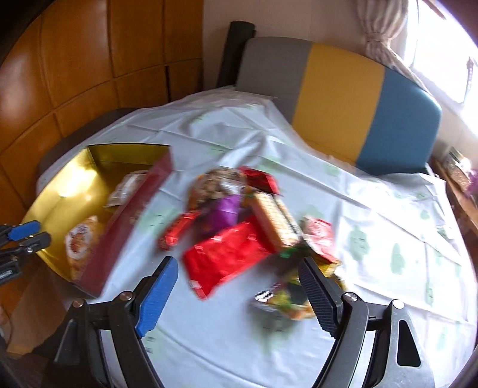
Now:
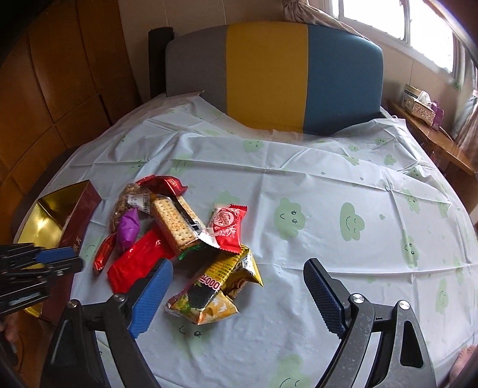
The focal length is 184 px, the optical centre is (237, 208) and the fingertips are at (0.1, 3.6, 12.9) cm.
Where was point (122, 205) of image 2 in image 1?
[212, 186]
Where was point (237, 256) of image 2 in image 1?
[332, 265]
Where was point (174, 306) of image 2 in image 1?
[270, 301]
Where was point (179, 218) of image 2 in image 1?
[280, 218]
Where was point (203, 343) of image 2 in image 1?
[281, 339]
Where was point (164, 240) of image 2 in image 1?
[261, 234]
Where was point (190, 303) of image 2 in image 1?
[292, 299]
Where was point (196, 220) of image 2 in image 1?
[294, 224]
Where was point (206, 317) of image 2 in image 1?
[302, 314]
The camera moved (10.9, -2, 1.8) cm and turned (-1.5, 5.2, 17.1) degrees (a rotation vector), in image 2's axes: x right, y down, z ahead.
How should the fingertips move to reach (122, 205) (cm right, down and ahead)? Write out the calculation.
Match in image 1: (212, 186)
Lens distortion: too large to triangulate
Depth ≈ 24.6 cm
Right of the camera ≈ -17.9 cm
Down from the camera ≈ -0.4 cm
From the fingertips = (right, down, depth) − fingertips = (-17.9, -0.4, 24.6) − (0.1, 3.6, 12.9) = (-18.0, -4.0, 11.7) cm
Would closing now pinch that exact spot? no
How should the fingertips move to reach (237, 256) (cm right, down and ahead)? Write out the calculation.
Match in image 1: (332, 265)
Lens distortion: too large to triangulate
Depth ≈ 18.3 cm
Right of the camera = (x − centre x) × depth ÷ focal length = (237 − 237) × 18.3 ÷ 184 = 0.0 cm
Down from the camera = (y − centre y) × depth ÷ focal length = (256 − 208) × 18.3 ÷ 184 = 4.8 cm
From the fingertips = (right, down, depth) − fingertips = (0.0, 4.8, 18.3) − (0.1, 3.6, 12.9) = (-0.1, 1.2, 5.4) cm
Would closing now pinch that exact spot? no
